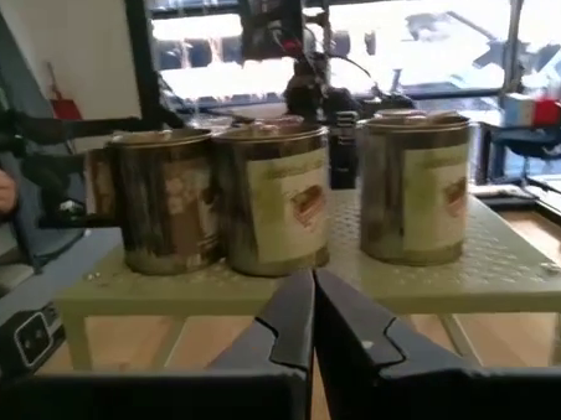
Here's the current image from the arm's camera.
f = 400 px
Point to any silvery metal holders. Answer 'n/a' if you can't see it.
(272,195)
